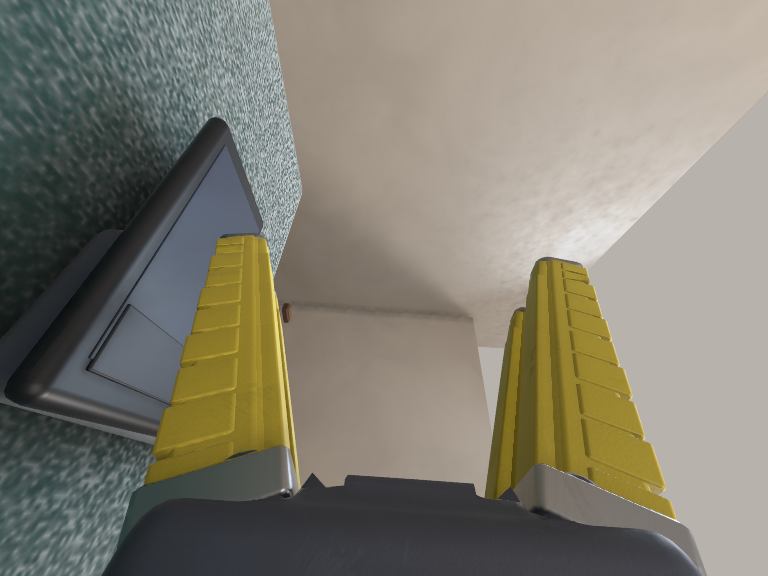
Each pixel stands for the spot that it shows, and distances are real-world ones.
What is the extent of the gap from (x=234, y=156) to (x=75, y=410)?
0.16 meters

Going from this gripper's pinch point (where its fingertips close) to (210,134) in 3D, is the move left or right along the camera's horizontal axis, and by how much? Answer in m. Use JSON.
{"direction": "left", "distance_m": 0.110}

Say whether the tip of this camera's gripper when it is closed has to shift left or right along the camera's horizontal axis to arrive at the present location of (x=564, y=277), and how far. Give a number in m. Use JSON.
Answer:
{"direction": "right", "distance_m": 0.066}

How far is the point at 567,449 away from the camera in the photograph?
6.1 cm

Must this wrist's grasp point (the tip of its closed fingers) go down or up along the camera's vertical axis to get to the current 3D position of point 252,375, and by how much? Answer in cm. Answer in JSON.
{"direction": "down", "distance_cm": 2.4}

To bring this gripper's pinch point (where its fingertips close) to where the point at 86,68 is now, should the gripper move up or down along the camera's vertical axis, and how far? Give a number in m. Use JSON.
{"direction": "up", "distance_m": 0.104}

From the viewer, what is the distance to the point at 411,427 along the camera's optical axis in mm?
1402

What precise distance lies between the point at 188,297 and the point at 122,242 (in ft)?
0.14

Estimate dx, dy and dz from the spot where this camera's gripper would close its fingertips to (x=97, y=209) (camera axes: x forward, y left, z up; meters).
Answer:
(0.006, 0.158, 0.038)

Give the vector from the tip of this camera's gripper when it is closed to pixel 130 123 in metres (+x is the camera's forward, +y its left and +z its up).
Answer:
(0.022, 0.155, 0.093)

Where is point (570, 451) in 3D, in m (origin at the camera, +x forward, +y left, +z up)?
(0.060, -0.039, -0.034)

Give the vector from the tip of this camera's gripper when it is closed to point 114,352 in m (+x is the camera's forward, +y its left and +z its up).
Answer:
(-0.034, 0.112, -0.028)

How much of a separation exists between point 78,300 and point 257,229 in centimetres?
14.6

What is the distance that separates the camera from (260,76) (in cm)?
33.5

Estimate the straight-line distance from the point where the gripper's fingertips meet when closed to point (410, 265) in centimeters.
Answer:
129.2

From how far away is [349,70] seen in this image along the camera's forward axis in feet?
2.59

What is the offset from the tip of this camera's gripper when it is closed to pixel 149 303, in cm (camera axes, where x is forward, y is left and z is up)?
(-1.7, 11.2, -1.0)

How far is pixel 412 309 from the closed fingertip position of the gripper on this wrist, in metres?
1.62

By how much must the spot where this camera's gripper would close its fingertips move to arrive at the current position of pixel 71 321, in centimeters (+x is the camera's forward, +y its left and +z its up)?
(-4.5, 11.6, -1.5)

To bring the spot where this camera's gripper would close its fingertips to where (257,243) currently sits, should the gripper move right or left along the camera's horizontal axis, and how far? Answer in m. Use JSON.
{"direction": "left", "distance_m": 0.062}
